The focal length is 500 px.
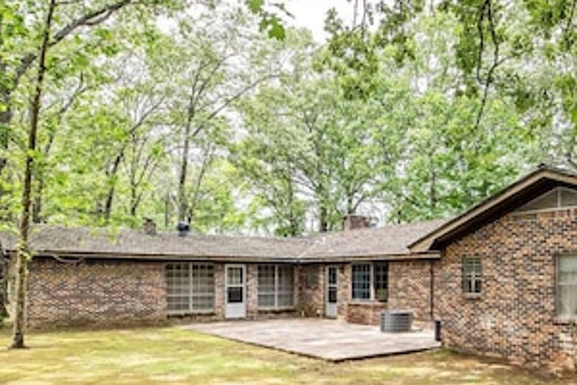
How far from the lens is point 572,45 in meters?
5.02

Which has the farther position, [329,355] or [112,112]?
[112,112]

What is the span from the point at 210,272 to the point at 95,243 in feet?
13.5

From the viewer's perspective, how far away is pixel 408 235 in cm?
1817

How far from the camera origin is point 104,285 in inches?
744

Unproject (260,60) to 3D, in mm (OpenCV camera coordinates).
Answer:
(-1101, -7068, 29682)

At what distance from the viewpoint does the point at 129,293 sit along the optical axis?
19186mm

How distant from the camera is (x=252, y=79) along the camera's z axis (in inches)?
1182

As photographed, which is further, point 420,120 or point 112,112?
point 420,120

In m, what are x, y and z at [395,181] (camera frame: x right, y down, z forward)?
(6.08, -0.53, 27.29)

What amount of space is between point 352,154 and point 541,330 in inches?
780

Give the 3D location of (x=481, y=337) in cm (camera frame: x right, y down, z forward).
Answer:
(439, 329, 1038)

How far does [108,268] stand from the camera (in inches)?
749

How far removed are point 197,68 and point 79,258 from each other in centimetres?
1393

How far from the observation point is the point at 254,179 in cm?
3159

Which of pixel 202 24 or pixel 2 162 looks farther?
pixel 202 24

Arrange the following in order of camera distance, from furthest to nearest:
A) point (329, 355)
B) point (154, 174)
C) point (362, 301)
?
point (154, 174) → point (362, 301) → point (329, 355)

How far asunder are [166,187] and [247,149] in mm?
9886

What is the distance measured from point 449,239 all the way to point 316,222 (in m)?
22.1

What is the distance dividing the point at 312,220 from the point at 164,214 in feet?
37.2

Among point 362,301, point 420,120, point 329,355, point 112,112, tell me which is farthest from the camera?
point 420,120

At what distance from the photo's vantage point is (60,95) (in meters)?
24.7

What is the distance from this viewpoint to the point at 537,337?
909cm
